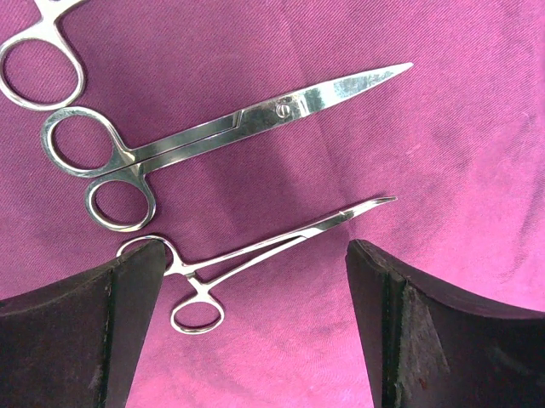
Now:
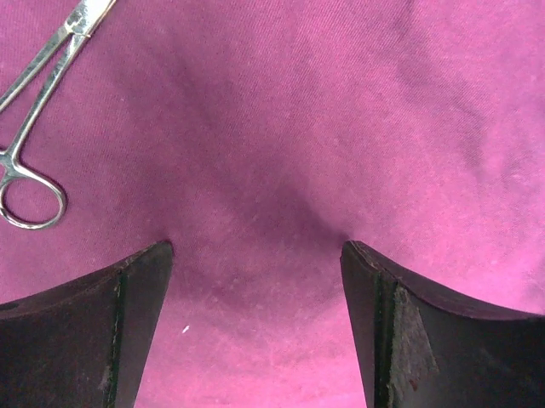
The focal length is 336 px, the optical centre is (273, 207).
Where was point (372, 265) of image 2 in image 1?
on the gripper
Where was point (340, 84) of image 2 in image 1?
hidden
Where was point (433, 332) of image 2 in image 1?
on the gripper
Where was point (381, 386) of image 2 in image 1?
on the gripper
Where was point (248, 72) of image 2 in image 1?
hidden
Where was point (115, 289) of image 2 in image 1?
on the gripper
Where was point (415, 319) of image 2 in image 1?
on the gripper
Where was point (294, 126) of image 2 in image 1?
hidden
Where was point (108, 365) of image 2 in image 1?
on the gripper
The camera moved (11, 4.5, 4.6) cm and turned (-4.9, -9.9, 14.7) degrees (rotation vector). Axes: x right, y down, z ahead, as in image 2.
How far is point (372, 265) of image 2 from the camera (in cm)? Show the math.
Same point in image 1: it moves with the camera, so can't triangulate
Estimated depth ~ 10.7 cm
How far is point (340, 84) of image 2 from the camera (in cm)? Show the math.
Same point in image 1: hidden, so can't triangulate
Estimated depth ~ 11.3 cm
